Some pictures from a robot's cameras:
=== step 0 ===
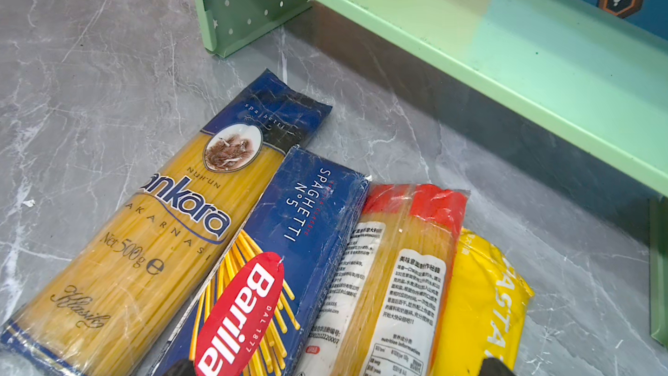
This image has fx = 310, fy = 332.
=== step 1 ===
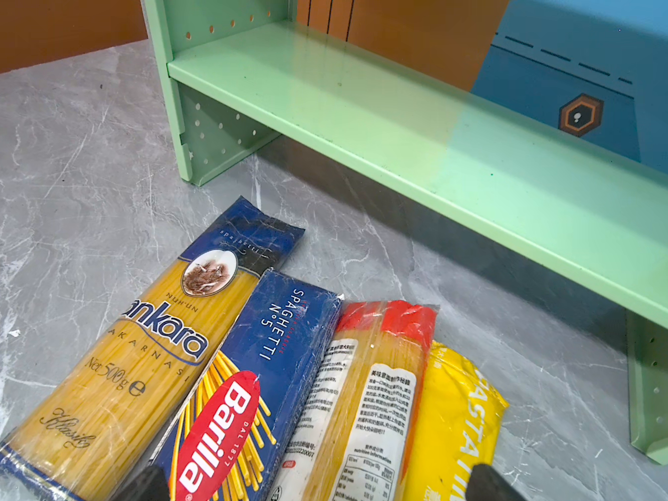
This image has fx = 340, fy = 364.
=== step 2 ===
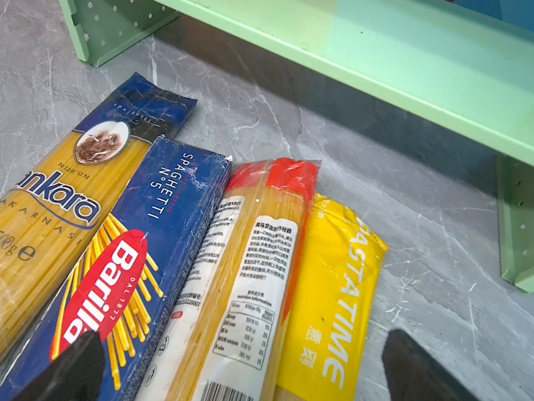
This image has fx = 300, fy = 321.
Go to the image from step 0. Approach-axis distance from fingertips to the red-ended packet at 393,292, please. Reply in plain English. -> About 89 mm.
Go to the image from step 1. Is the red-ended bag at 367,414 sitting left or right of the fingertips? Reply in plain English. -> Right, that's it.
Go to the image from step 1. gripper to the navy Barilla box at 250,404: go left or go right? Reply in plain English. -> Confirmed: left.
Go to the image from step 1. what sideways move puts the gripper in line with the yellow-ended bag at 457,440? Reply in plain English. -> Probably 94 mm to the right.
